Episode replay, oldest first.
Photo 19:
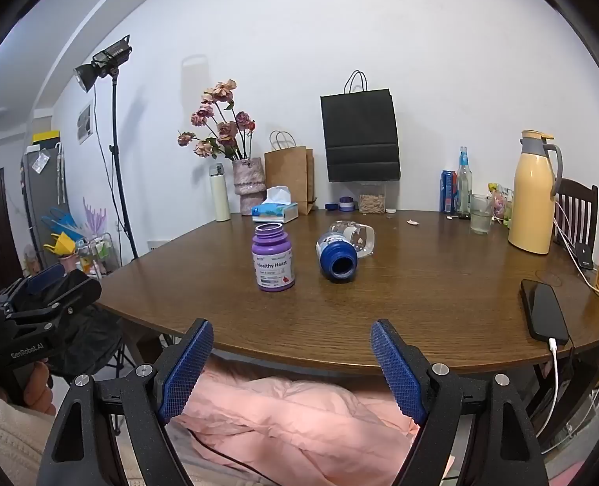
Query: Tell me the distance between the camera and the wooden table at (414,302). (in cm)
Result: 30.8
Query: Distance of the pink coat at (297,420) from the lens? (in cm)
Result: 20.1
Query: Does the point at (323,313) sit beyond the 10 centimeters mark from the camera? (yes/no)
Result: yes
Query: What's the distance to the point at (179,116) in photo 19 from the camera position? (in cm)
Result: 105.9
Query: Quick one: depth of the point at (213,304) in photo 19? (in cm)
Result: 35.5
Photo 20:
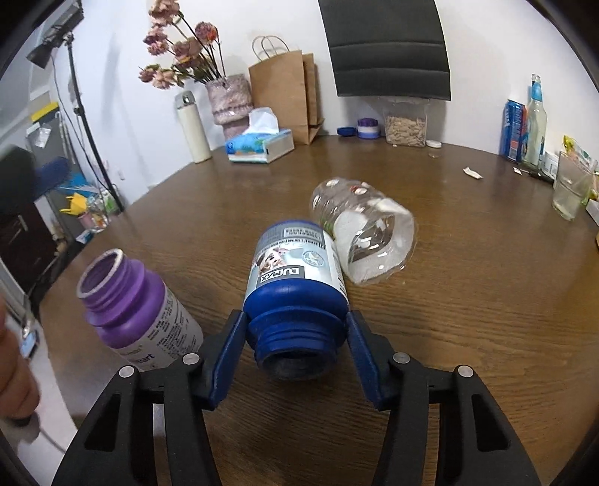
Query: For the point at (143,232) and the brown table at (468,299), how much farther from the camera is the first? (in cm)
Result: 19.9
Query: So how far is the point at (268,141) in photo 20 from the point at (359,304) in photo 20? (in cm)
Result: 40.7
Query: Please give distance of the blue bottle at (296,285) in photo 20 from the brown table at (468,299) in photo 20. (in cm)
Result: 15.3
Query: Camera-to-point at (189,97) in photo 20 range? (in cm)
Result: 50.4
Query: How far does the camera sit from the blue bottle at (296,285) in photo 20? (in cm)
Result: 11.3
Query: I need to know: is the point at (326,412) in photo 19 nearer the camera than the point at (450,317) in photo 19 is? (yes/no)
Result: yes
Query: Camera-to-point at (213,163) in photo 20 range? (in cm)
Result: 57.8
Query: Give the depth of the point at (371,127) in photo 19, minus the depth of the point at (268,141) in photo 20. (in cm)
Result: 27.8
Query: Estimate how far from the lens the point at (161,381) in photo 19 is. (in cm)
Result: 6.1
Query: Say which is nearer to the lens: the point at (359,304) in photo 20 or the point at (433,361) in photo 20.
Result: point at (433,361) in photo 20
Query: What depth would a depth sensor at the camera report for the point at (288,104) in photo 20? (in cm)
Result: 50.6
